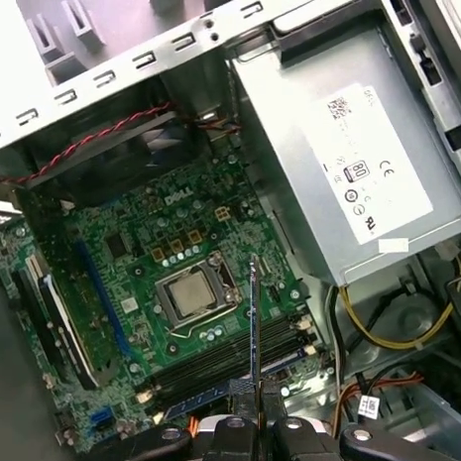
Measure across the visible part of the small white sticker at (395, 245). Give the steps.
Real size ≈ 1.5 cm
Edges: (379, 247), (409, 244)
Apparent size = √((409 − 379)² + (247 − 244)²) = 30 px
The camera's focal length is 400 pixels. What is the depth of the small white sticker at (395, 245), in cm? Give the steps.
Distance = focal length × real size ÷ apparent size = 400 × 1.5 ÷ 30 = 20.0 cm
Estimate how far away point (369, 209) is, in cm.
20.3
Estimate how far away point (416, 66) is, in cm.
19.4
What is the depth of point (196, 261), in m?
0.348
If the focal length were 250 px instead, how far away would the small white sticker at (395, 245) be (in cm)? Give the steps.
Distance = focal length × real size ÷ apparent size = 250 × 1.5 ÷ 30 = 12.5 cm
